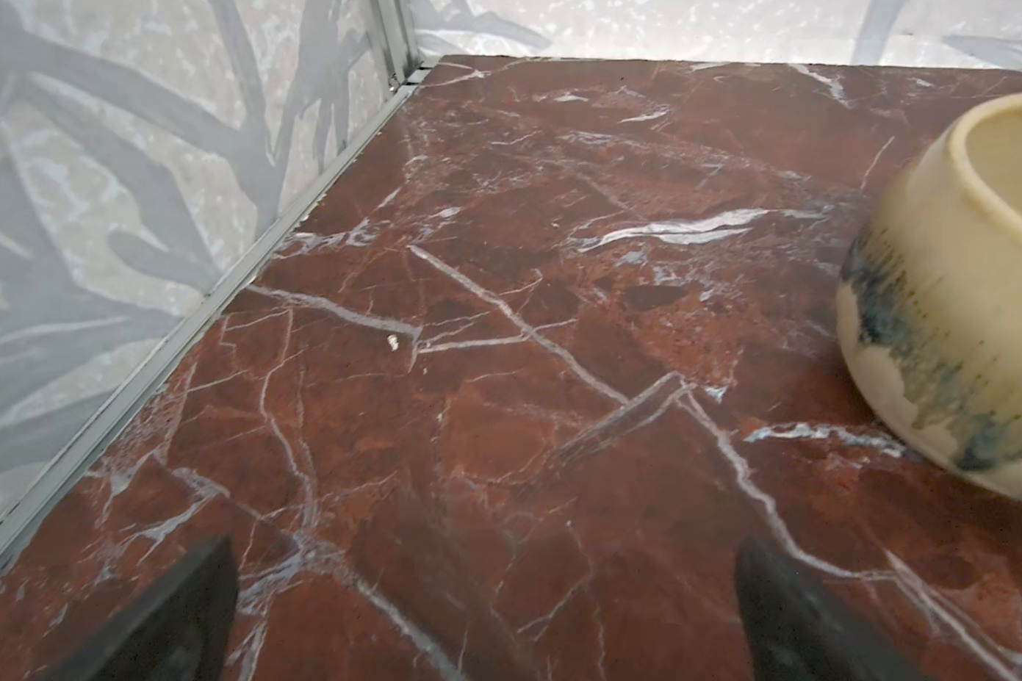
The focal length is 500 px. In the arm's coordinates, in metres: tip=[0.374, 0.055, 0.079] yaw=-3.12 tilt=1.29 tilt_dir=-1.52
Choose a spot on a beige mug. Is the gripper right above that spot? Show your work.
Beige mug: pixel (1010, 304)
Going straight down, the gripper lands at: (517, 667)
Error right in the image ≈ 0.124 m
Error up in the image ≈ 0.045 m
Image right, in the arm's axes = (cos(yaw), sin(yaw)) = (cos(-3.12), sin(-3.12)) = (-1.000, -0.022)
Image up, in the arm's axes = (-sin(yaw), cos(yaw)) = (0.022, -1.000)
Move = error right × image right + error up × image up = 0.124 × (-1.000, -0.022) + 0.045 × (0.022, -1.000) = (-0.123, -0.048) m
New position = tip + move = (0.374, 0.055) + (-0.123, -0.048) = (0.251, 0.007) m
Length of the move = √((-0.123)² + (-0.048)²) = 0.132 m
Lined up (within 0.02 m)? 0.132 ≥ 0.02, so no
